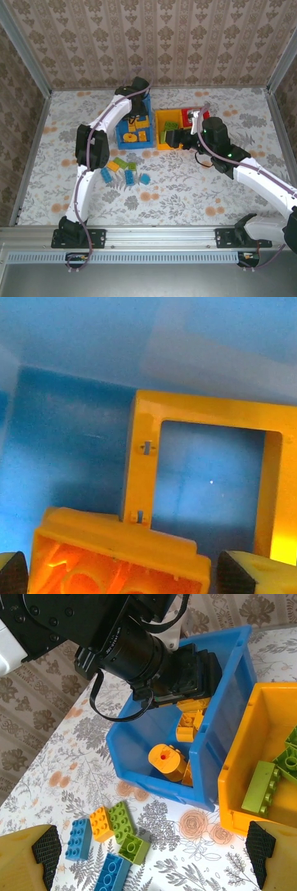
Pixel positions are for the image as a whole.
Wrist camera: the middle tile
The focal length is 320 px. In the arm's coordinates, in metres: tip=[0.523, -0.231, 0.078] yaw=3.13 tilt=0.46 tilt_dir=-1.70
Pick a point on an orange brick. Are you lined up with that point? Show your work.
Orange brick: at (117, 585)
Going straight down, the gripper lands at: (121, 565)
Offset right in the image ≈ -0.001 m
Offset up in the image ≈ -0.008 m
Image right, in the arm's axes = (cos(yaw), sin(yaw)) = (cos(3.13), sin(3.13)) = (-1.000, 0.012)
Image up, in the arm's axes = (-sin(yaw), cos(yaw)) = (-0.012, -1.000)
Move = offset right * image right + offset up * image up = -0.001 * (-1.000, 0.012) + (-0.008) * (-0.012, -1.000) = (0.001, 0.008) m
Target = tip + move = (0.523, -0.231) + (0.001, 0.008) = (0.524, -0.223) m
Length of the move = sqrt(0.001^2 + 0.008^2) = 0.008 m
Lined up (within 0.02 m)? 0.008 < 0.02, so yes
